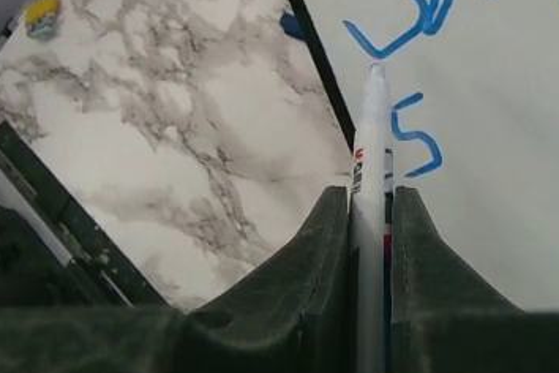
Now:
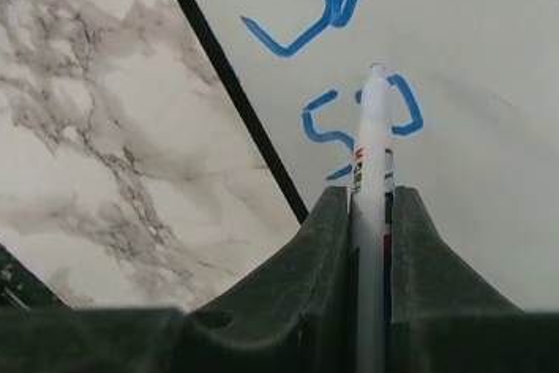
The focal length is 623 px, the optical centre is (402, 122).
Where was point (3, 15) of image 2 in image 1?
[121, 23]
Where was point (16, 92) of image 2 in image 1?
[126, 92]
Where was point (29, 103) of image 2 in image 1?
[137, 103]
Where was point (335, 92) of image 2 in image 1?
[421, 94]
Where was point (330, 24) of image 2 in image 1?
[422, 31]
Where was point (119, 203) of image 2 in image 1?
[209, 198]
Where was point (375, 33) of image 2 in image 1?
[463, 43]
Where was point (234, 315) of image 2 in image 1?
on the gripper
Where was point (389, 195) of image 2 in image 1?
on the gripper
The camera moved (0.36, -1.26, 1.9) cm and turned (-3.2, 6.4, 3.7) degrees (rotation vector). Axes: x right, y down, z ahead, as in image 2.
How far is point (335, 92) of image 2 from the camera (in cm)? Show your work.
Match in image 1: (421, 94)
Lens distortion: small
With the camera's turn undone = (421, 94) rotated by (3.2, -6.4, -3.7) degrees = (348, 60)
Disparity in y = 60 − 92 = -32 px
Pixels from centre = 60 − 122 = -62 px
Depth = (focal length × move down − pixels from centre × move ahead) ÷ disparity = (623 × (-1.26) − (-62) × 1.9) ÷ (-32) = (-784.98 − (-117.8)) ÷ (-32) = -667.18 ÷ (-32) = 20.8 cm
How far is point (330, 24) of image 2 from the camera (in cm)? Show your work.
Match in image 1: (422, 31)
Lens distortion: small
With the camera's turn undone = (422, 31) rotated by (3.2, -6.4, -3.7) degrees = (345, -4)
Disparity in y = -4 − 24 = -28 px
Pixels from centre = -4 − 122 = -126 px
Depth = (focal length × move down − pixels from centre × move ahead) ÷ disparity = (623 × (-1.26) − (-126) × 1.9) ÷ (-28) = (-784.98 − (-239.4)) ÷ (-28) = -545.58 ÷ (-28) = 19.5 cm
